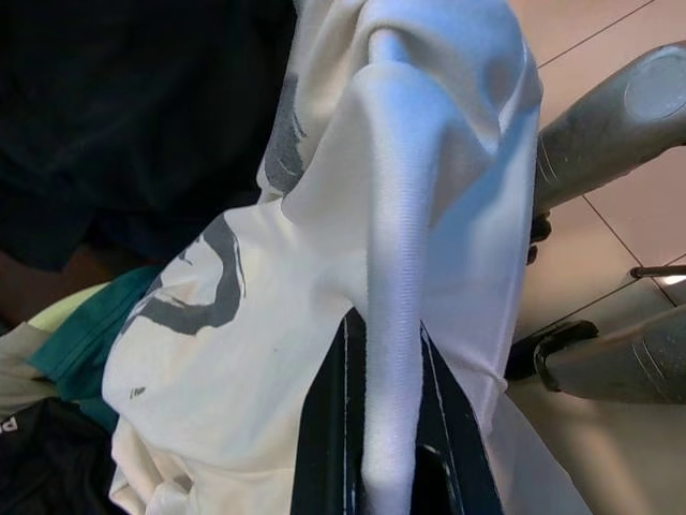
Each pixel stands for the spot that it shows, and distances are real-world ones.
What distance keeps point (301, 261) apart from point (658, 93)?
36.2cm

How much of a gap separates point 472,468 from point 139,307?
0.818 feet

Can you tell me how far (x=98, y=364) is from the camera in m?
0.35

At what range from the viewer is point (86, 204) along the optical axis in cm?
34.4

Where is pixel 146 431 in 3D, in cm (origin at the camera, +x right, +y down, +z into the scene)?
(-9.2, 8.1, 20.0)

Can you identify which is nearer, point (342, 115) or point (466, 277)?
point (342, 115)

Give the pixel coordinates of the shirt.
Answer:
[429,162]

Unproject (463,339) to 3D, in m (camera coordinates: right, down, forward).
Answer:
(0.036, 0.025, 0.132)

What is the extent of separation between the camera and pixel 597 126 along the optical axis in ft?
1.32

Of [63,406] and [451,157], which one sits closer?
[451,157]

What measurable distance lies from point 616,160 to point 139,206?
16.79 inches

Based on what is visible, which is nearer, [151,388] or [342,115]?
[342,115]

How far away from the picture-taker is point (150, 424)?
20.0cm

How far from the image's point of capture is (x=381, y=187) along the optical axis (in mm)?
70

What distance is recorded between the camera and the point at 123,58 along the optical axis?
289 mm

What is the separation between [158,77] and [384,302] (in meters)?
0.29

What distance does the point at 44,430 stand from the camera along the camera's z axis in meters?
0.35

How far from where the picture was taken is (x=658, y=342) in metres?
0.42
